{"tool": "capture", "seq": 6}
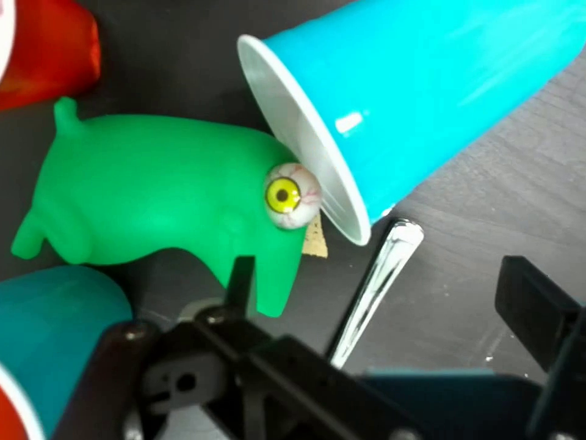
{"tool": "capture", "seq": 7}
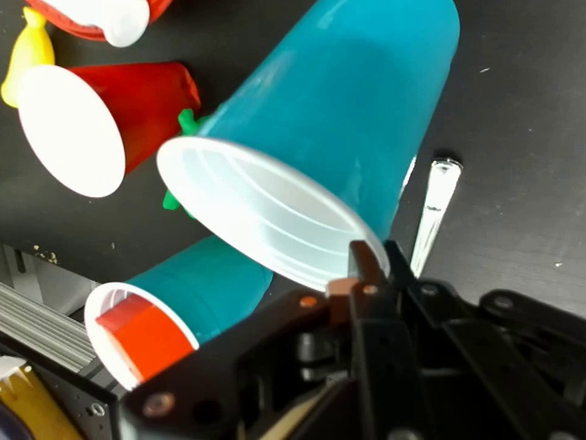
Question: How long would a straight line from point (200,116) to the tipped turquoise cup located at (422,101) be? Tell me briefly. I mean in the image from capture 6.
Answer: Around 0.124 metres, point to point.

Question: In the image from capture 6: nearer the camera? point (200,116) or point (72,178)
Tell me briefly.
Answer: That's point (72,178).

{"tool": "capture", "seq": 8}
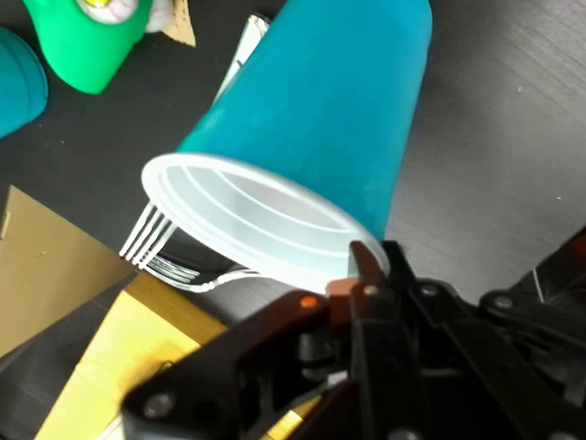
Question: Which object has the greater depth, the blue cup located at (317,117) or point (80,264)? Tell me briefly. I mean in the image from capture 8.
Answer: Probably point (80,264).

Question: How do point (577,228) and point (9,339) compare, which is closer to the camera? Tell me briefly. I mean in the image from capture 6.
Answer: Point (9,339) sits closer.

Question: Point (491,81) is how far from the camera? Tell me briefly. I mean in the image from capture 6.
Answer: Around 0.164 metres.

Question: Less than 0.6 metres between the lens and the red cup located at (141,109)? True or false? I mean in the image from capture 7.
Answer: True

